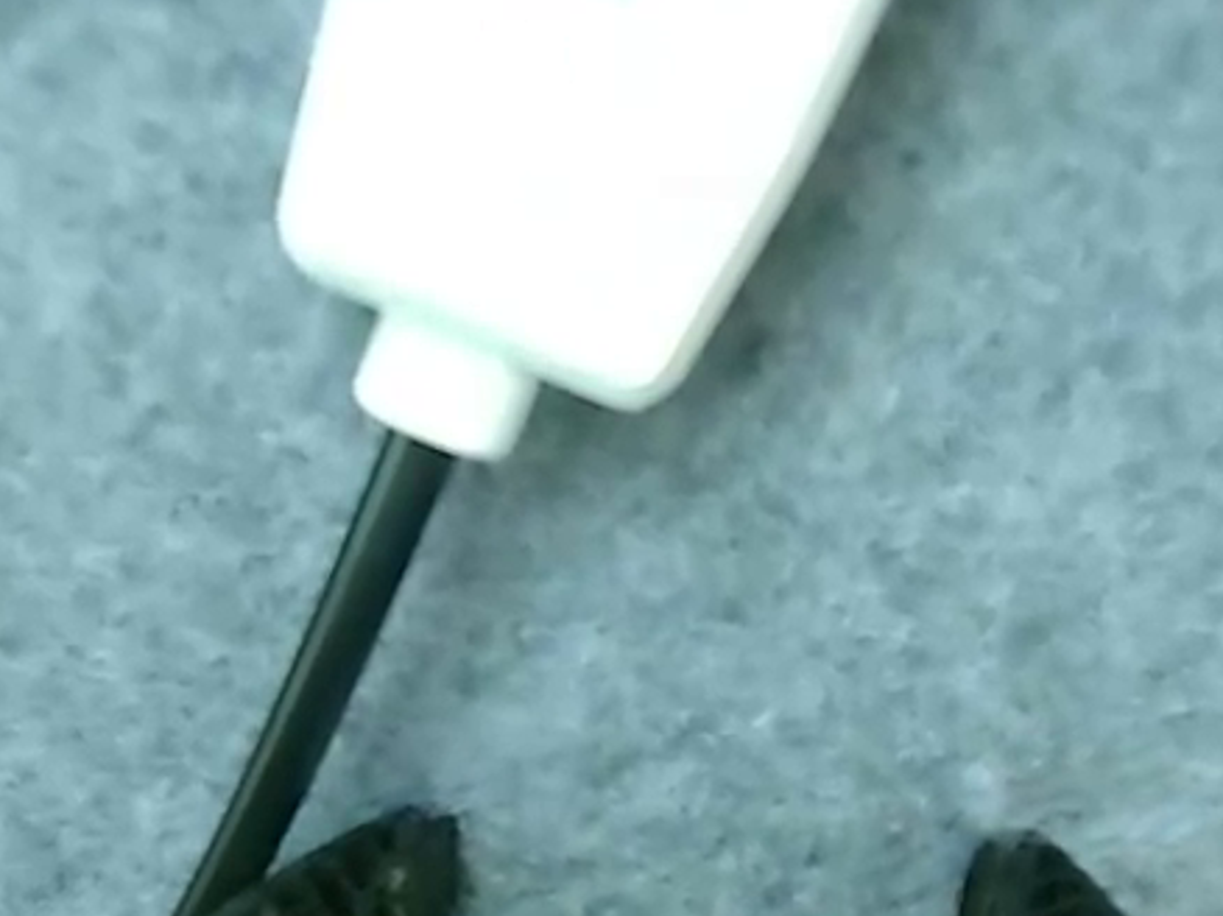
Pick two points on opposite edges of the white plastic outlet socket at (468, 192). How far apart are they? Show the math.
Actual size ≈ 4.1 cm
Endpoints: (283, 192), (791, 192)
Size in the image = 791 - 283 = 508 px
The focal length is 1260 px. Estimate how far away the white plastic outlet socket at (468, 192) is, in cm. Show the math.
Depth = focal length · actual size / size in the image = 1260 · 4.1 / 508 = 10.2 cm
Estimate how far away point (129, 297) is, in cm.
13.3
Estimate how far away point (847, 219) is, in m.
0.126
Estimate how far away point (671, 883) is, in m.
0.150
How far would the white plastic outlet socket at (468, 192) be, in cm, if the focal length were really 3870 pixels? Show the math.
Depth = focal length · actual size / size in the image = 3870 · 4.1 / 508 = 31.2 cm
